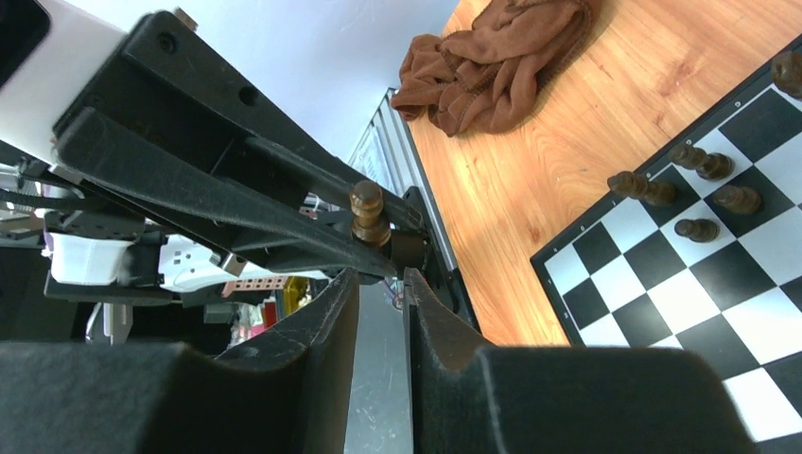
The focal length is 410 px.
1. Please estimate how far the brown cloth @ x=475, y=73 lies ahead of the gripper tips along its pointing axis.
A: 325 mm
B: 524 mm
A
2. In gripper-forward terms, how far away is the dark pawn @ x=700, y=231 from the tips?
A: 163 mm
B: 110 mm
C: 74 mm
C
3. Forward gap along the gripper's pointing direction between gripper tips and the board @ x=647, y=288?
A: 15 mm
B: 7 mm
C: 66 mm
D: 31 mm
C
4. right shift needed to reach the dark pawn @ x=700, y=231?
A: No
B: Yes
B
